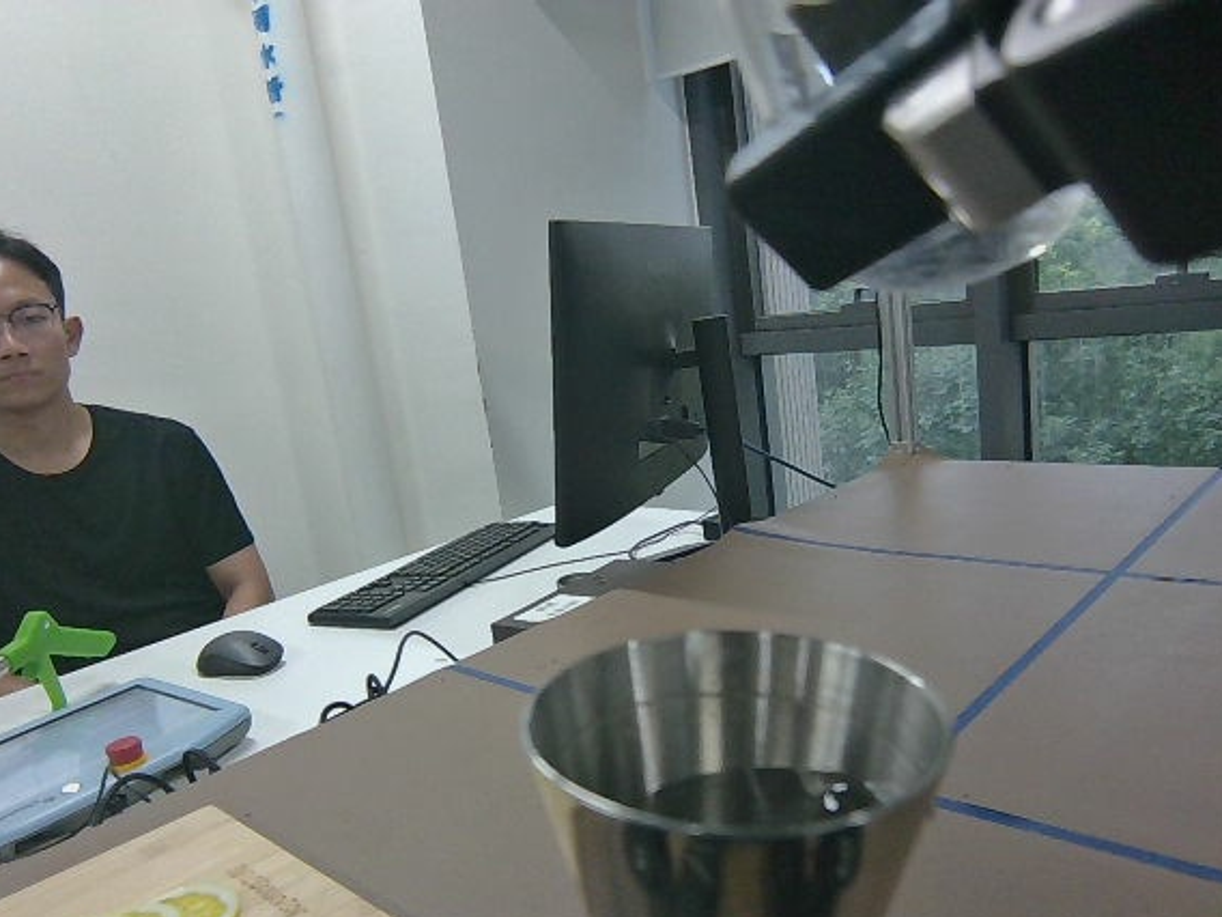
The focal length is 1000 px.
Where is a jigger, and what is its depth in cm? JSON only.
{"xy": [760, 905], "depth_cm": 17.5}
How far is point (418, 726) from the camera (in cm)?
71.0
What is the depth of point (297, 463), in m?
2.791
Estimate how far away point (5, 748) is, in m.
0.957
